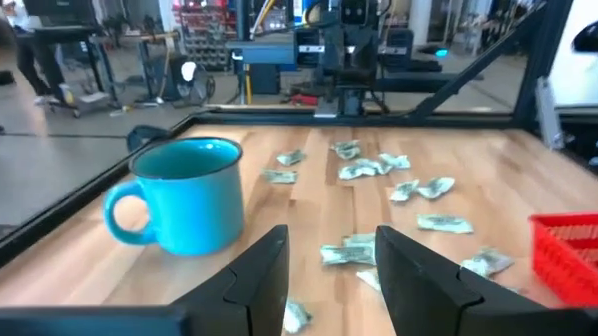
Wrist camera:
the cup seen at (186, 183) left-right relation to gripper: left
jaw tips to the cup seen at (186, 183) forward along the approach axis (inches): 7.1
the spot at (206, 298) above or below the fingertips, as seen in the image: below
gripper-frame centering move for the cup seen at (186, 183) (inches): 4.6 to the left / 1.8 down
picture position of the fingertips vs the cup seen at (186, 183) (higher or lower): lower
